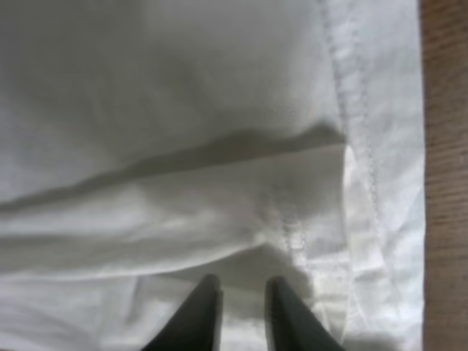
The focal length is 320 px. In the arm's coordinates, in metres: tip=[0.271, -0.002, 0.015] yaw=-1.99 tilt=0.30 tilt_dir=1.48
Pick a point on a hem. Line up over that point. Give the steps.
Hem: at (294, 224)
Spot straight below the gripper: (263, 234)
Offset right in the image ≈ 0.011 m
Offset up in the image ≈ 0.007 m
Image right, in the arm's axes = (cos(yaw), sin(yaw)) = (cos(-1.99), sin(-1.99)) = (-0.407, -0.913)
Image up, in the arm's axes = (-sin(yaw), cos(yaw)) = (0.913, -0.407)
Move = offset right × image right + offset up × image up = 0.011 × (-0.407, -0.913) + 0.007 × (0.913, -0.407) = (0.002, -0.013) m
Target = tip + move = (0.271, -0.002) + (0.002, -0.013) = (0.273, -0.015) m
Distance to move = √(0.002² + (-0.013)²) = 0.013 m
Already lined up (within 0.02 m)? 0.013 < 0.02, so yes
